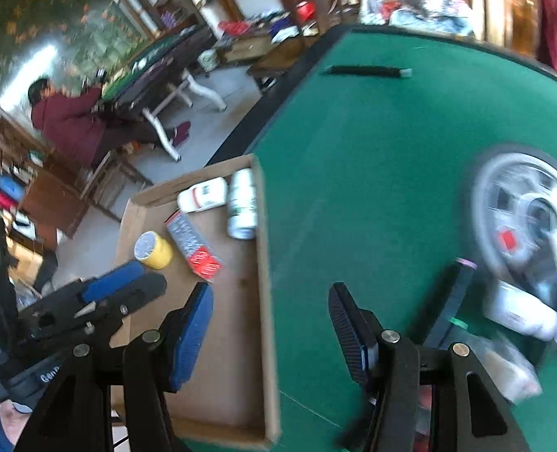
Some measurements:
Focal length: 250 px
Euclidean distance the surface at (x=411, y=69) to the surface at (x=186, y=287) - 0.46 m
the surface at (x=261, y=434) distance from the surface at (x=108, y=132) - 1.72 m
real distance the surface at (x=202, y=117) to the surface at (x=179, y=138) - 0.31 m
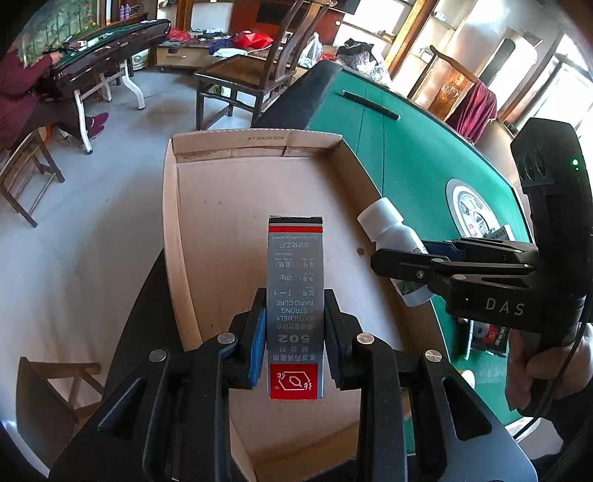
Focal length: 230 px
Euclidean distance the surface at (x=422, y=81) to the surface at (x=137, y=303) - 1.55 m
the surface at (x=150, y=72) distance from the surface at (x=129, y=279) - 2.34 m
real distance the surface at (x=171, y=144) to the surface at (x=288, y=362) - 0.21 m
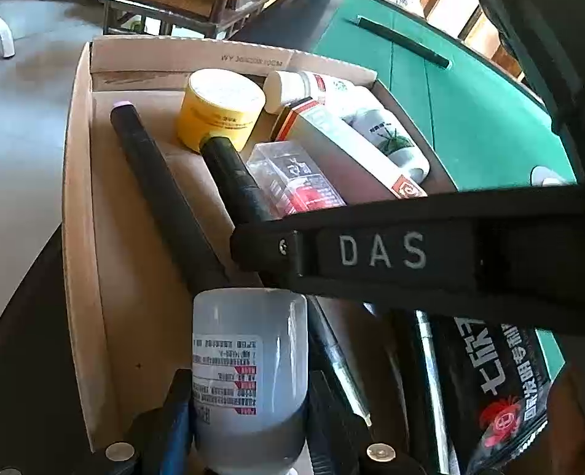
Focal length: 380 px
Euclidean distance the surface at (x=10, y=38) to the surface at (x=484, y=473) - 2.04 m
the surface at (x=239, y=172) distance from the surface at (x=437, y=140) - 0.24 m
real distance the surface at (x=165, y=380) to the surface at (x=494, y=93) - 0.62 m
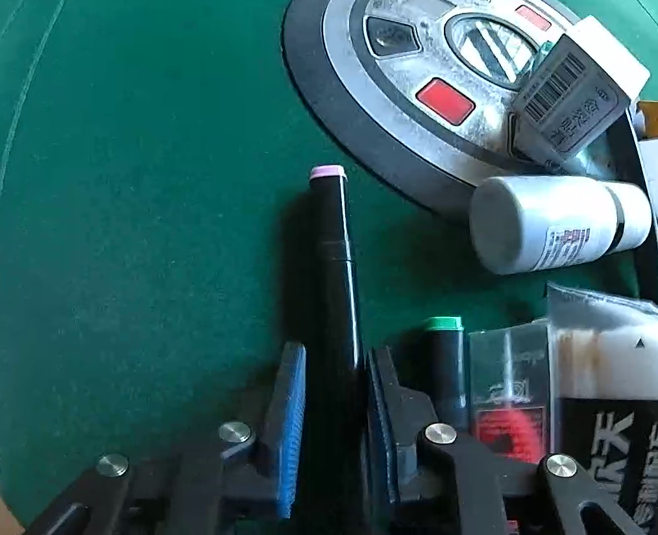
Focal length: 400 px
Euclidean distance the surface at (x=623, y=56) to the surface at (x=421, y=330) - 0.13 m
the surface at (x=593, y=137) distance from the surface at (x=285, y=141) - 0.12 m
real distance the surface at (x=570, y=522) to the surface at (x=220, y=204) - 0.14 m
